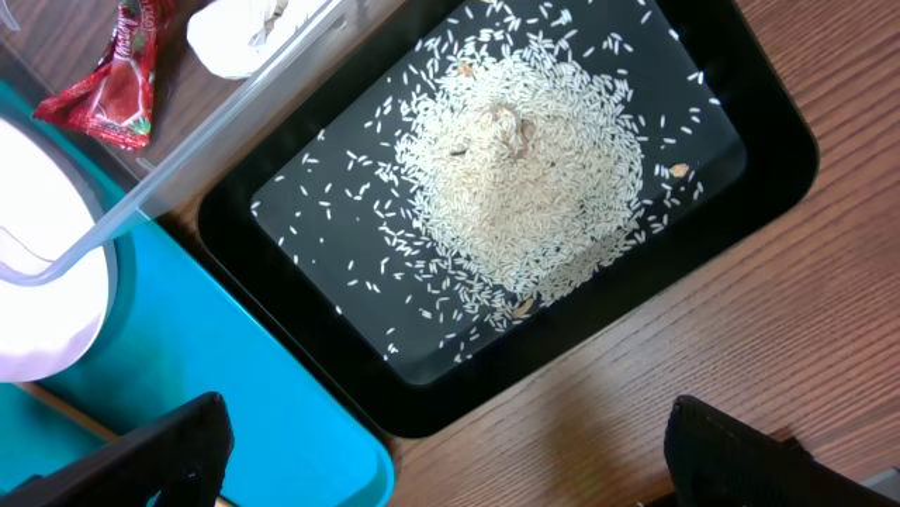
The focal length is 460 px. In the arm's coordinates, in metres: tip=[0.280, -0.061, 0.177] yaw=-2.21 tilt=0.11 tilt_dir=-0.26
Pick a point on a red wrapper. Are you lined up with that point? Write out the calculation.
Red wrapper: pixel (104, 107)
Where the gripper would land: (460, 211)
Offset right in the picture: about -0.199 m
Offset up in the picture: about 0.056 m
Picture right, in the arm's axes = (cos(yaw), sin(yaw)) = (cos(-2.21), sin(-2.21)) = (-0.597, -0.803)
Picture up, in the arm's axes = (-sin(yaw), cos(yaw)) = (0.803, -0.597)
Move = offset right * picture right + offset up * picture up = -0.199 * (-0.597, -0.803) + 0.056 * (0.803, -0.597) = (0.164, 0.126) m
Target = tip + move = (0.280, -0.061) + (0.164, 0.126) = (0.444, 0.065) m
Distance to move = sqrt(0.164^2 + 0.126^2) = 0.207 m
Lined up (within 0.02 m)? 0.207 >= 0.02, so no
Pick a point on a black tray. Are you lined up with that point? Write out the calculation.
Black tray: pixel (754, 162)
Where the gripper would land: (460, 211)
Offset right in the picture: about 0.160 m
Offset up in the picture: about 0.032 m
Picture right, in the arm's axes = (cos(yaw), sin(yaw)) = (cos(-2.21), sin(-2.21)) = (-0.597, -0.803)
Picture up, in the arm's axes = (-sin(yaw), cos(yaw)) = (0.803, -0.597)
Move = offset right * picture right + offset up * picture up = 0.160 * (-0.597, -0.803) + 0.032 * (0.803, -0.597) = (-0.070, -0.148) m
Target = tip + move = (0.280, -0.061) + (-0.070, -0.148) = (0.210, -0.209) m
Distance to move = sqrt((-0.070)^2 + (-0.148)^2) = 0.164 m
Lined up (within 0.02 m)? 0.164 >= 0.02, so no
